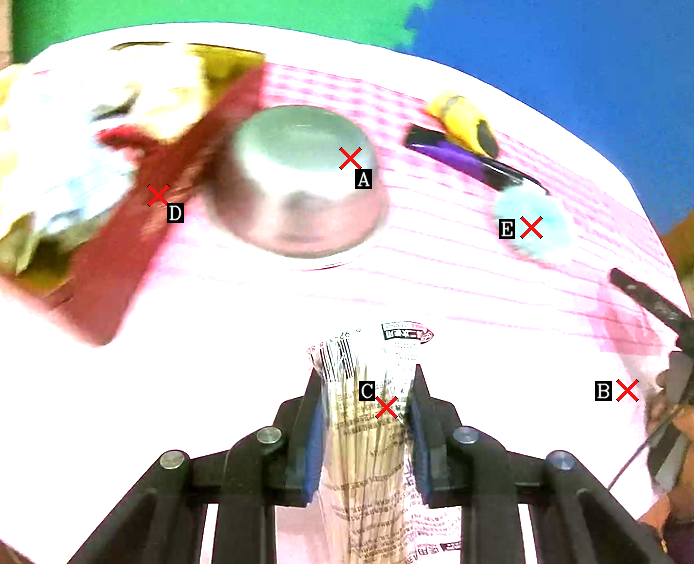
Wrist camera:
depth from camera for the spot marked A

0.174 meters.

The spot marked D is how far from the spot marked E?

0.256 meters.

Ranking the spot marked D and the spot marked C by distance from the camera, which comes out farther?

The spot marked D.

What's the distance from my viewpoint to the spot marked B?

0.200 meters.

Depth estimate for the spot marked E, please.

0.226 meters.

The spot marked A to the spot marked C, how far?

0.134 meters.

